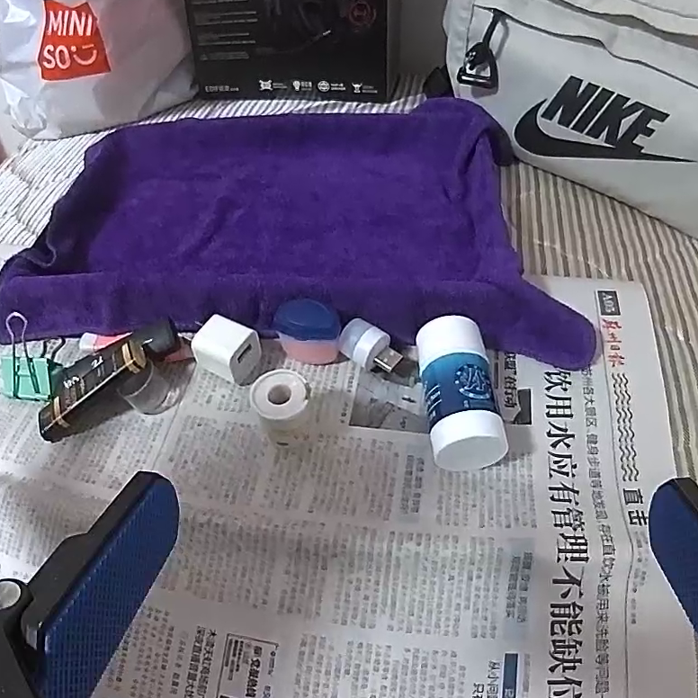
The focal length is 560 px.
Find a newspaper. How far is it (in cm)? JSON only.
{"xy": [376, 659], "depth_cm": 20.4}
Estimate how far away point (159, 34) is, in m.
0.467
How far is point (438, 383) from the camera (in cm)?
26.9
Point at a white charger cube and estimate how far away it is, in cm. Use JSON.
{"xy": [226, 346], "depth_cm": 29.0}
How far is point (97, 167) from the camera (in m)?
0.403
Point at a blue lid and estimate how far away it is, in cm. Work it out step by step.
Pixel: (296, 318)
Edges: (273, 319), (339, 319)
Apparent size = 339 - 273 = 66 px
Physical size ≈ 3.6 cm
Distance = focal length * physical size / apparent size = 560 * 3.6 / 66 = 30.5 cm
